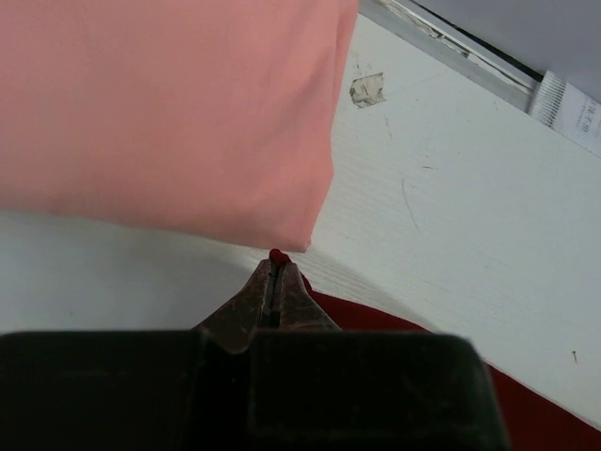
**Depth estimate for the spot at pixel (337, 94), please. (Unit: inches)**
Somewhere near 9.4 in.

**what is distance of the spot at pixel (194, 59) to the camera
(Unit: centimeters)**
Looks like 19.7 cm.

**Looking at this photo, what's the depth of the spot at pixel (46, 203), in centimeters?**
Its depth is about 17.2 cm.

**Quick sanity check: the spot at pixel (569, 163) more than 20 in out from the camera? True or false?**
false

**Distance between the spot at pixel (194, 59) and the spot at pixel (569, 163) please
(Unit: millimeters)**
That's roughly 305 mm.

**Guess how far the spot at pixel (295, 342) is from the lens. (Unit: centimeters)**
About 3.4 cm from the camera.

